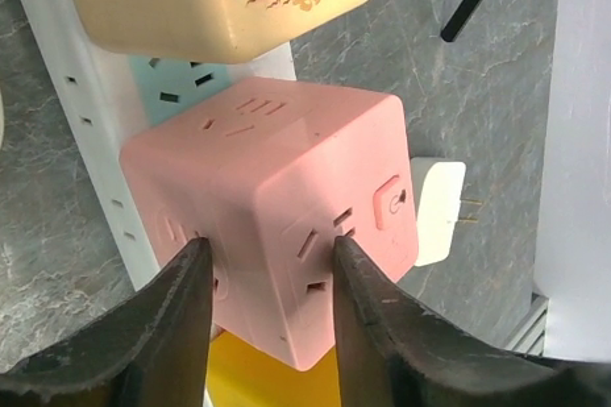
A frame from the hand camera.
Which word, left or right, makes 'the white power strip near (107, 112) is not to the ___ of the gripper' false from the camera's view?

Left

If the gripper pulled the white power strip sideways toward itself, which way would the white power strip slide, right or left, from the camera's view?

Right

